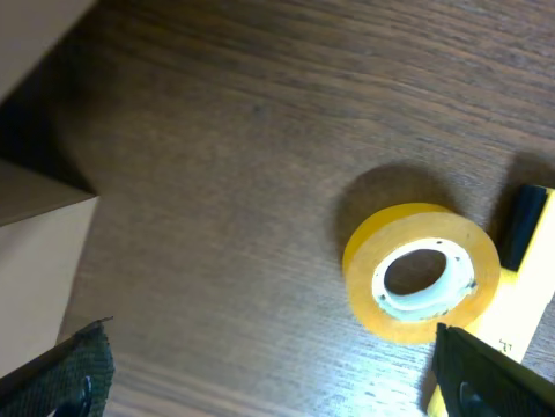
> how much up/down does the arm need to go, in the tool frame, to face the yellow highlighter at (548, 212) straight on
1.2 cm up
> how far is the yellow highlighter in front of gripper along the direction its pointing
5.3 cm
> Q: lateral offset of the yellow highlighter from the end effector's fingertips.
10.0 cm to the right
